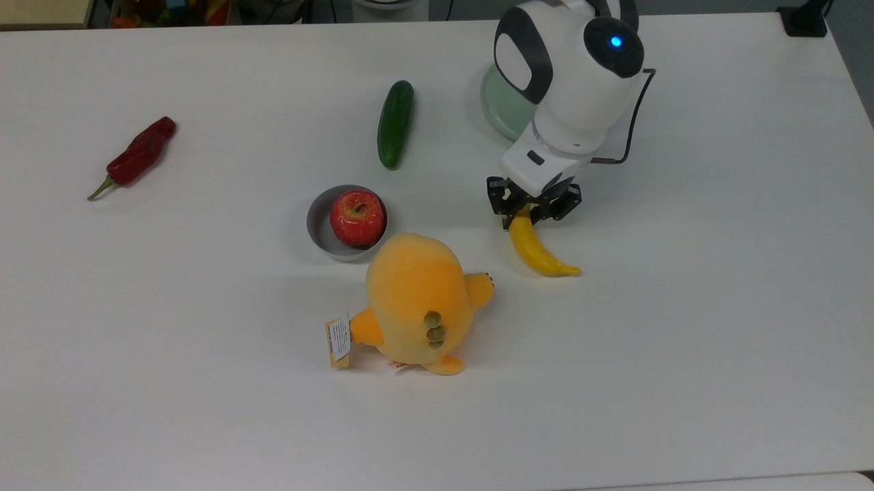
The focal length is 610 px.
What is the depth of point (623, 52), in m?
0.614
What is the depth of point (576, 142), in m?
0.692
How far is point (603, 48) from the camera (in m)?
0.608
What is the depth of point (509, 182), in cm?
82.7
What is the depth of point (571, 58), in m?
0.624
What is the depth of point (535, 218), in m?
0.892
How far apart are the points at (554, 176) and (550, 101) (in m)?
0.088
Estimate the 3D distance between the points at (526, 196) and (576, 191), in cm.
7.8
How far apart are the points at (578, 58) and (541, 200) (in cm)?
26.3
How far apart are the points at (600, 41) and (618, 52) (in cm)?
2.1
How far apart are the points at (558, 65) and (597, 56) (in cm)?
5.0
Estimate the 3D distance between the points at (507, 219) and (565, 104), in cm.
27.2
